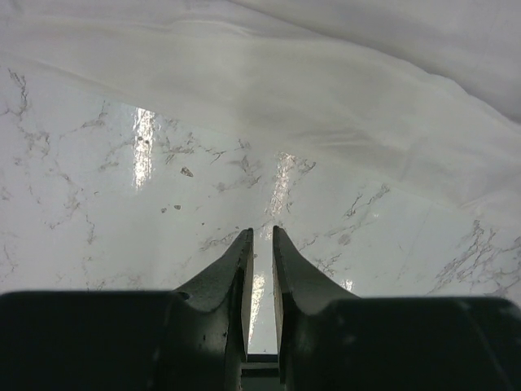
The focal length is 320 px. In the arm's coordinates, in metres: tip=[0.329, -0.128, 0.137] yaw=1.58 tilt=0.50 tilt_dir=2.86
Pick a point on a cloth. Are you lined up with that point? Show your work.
Cloth: at (326, 106)
Where the gripper would land: (239, 159)
Offset right in the image: about 0.070 m
Offset up in the image: about 0.040 m
Image right, in the arm's axes = (cos(yaw), sin(yaw)) = (cos(1.58), sin(1.58)) = (-0.009, 1.000)
Image up, in the arm's axes = (-sin(yaw), cos(yaw)) = (-1.000, -0.009)
Move = offset right * image right + offset up * image up = 0.070 * (-0.009, 1.000) + 0.040 * (-1.000, -0.009) = (-0.041, 0.070) m
New position = tip + move = (0.329, -0.128) + (-0.041, 0.070) = (0.288, -0.058) m
Length of the move = sqrt((-0.041)^2 + 0.070^2) = 0.081 m
Lined up (within 0.02 m)? 0.081 >= 0.02, so no
